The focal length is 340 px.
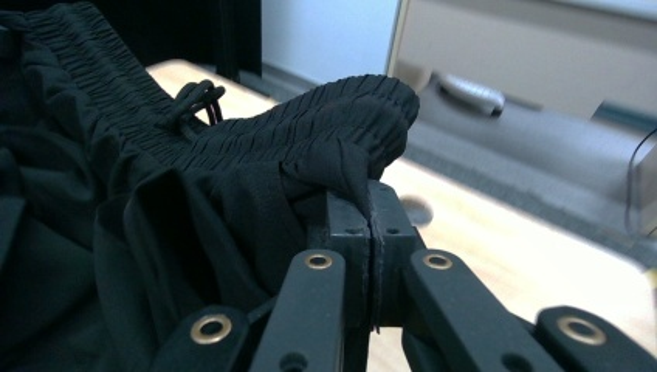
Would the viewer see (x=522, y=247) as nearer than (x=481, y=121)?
Yes

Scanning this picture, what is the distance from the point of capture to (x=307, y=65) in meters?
1.738

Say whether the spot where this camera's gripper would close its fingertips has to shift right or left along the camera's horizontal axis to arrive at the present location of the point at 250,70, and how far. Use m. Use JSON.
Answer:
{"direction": "left", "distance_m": 0.394}

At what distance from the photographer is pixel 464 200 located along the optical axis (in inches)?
16.52

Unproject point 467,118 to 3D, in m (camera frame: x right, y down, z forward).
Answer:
(0.696, -0.340, 1.667)

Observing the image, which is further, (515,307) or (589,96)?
(589,96)

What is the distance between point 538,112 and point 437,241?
68.87 inches

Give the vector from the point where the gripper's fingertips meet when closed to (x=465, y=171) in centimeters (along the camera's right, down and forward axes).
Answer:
(55.2, -7.2, 124.8)

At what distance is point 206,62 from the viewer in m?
1.726

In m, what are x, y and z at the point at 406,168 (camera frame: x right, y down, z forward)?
(0.108, -0.025, 0.456)

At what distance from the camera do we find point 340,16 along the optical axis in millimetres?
1465

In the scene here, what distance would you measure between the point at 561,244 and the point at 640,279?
2.97 inches

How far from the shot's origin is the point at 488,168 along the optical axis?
137.9 centimetres

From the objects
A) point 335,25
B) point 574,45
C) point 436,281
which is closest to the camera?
point 436,281

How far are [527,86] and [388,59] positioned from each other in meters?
0.547

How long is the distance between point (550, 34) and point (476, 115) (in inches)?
24.70

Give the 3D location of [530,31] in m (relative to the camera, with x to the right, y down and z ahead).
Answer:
(0.673, -0.513, 1.102)

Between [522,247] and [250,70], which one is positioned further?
[250,70]

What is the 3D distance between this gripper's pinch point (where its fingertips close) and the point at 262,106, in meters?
0.481

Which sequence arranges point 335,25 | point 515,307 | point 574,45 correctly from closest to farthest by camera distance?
1. point 515,307
2. point 574,45
3. point 335,25

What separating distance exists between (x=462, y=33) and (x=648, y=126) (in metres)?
0.656

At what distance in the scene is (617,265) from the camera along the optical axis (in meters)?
0.359

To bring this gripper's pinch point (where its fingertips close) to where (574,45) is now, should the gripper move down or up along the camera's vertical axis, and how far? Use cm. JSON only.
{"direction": "up", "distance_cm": 45.4}

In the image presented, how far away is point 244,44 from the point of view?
1.604m

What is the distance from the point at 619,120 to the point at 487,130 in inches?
21.47

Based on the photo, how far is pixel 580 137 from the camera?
1.591 meters

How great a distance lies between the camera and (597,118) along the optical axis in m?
1.111
